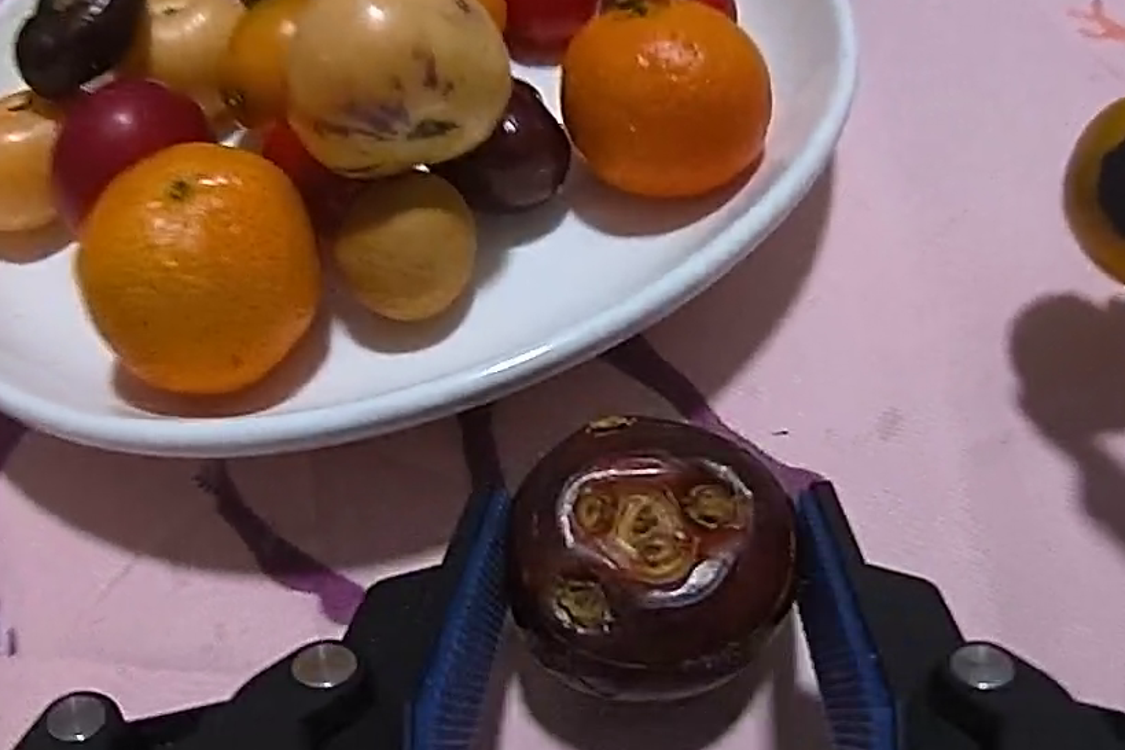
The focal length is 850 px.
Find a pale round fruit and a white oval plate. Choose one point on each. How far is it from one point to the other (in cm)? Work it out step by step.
Pale round fruit: pixel (405, 246), depth ~ 15.1 cm
White oval plate: pixel (596, 265), depth ~ 17.5 cm
Difference across the image ~ 3.4 cm
Depth difference = 17.5 - 15.1 = 2.4 cm
Distance = sqrt(difference across the image**2 + depth difference**2) = sqrt(3.4**2 + 2.4**2) = 4.2 cm
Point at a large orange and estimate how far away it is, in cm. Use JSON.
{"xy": [199, 253], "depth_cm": 12.6}
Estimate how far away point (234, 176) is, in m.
0.134
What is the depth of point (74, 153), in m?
0.146
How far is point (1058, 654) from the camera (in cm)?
13.0
